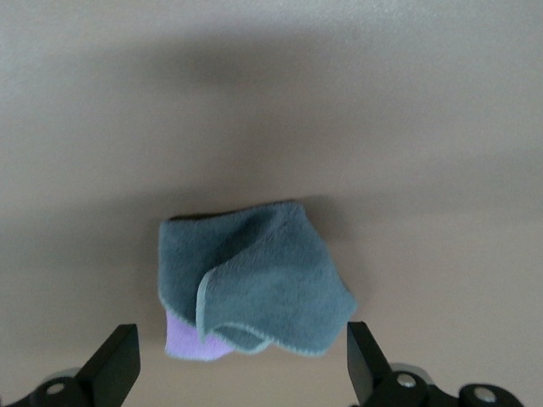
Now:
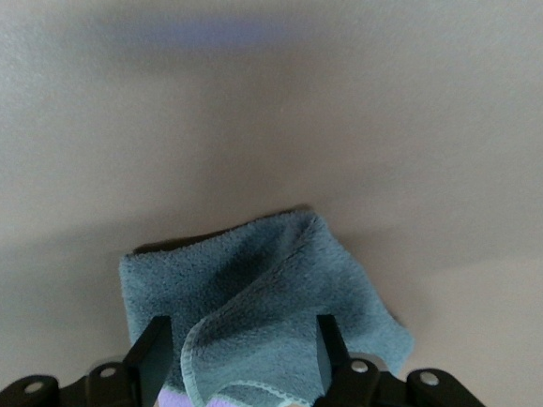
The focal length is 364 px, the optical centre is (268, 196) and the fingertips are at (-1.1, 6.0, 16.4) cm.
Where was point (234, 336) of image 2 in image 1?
[236, 279]
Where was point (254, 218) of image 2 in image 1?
[257, 205]
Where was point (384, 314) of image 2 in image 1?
[336, 278]
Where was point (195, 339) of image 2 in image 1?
[209, 278]
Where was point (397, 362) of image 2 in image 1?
[342, 316]
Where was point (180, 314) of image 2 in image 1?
[198, 264]
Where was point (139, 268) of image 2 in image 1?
[174, 230]
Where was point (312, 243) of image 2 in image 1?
[293, 222]
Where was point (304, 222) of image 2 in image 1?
[289, 209]
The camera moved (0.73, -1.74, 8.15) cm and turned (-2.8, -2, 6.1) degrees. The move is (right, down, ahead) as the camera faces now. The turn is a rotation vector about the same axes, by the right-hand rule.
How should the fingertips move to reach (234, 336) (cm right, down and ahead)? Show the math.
In image 1: (236, 279)
Lens distortion: small
Without the rotation = (236, 279) rotated by (2.8, 2, -6.1) degrees = (257, 263)
Disparity in y = 263 - 336 = -73 px
Pixels from centre = 263 - 196 = 67 px
Depth = (focal length × move down - pixels from centre × move ahead) / disparity = (364 × (-1.74) - 67 × 8.15) / (-73) = (-633.36 - 546.05) / (-73) = -1179.41 / (-73) = 16.2 cm
Right of the camera = (x - centre x) × depth / focal length = (234 - 268) × 16.2 / 364 = -1.5 cm
Down from the camera = (y - centre y) × depth / focal length = (336 - 196) × 16.2 / 364 = 6.2 cm
Offset = (right, down, depth) - fingertips = (-1.5, 6.2, 16.2) - (-1.1, 6.0, 16.4) = (-0.4, 0.2, -0.2) cm
Would the fingertips close on that exact spot? yes
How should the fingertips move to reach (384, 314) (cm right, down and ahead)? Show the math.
In image 1: (336, 278)
Lens distortion: small
Without the rotation = (336, 278) rotated by (2.8, 2, -6.1) degrees = (356, 252)
Disparity in y = 252 - 314 = -62 px
Pixels from centre = 252 - 196 = 56 px
Depth = (focal length × move down - pixels from centre × move ahead) / disparity = (364 × (-1.74) - 56 × 8.15) / (-62) = (-633.36 - 456.4) / (-62) = -1089.76 / (-62) = 17.6 cm
Right of the camera = (x - centre x) × depth / focal length = (384 - 268) × 17.6 / 364 = 5.6 cm
Down from the camera = (y - centre y) × depth / focal length = (314 - 196) × 17.6 / 364 = 5.7 cm
Offset = (right, down, depth) - fingertips = (5.6, 5.7, 17.6) - (-1.1, 6.0, 16.4) = (6.7, -0.3, 1.2) cm
Would the fingertips close on that exact spot? no
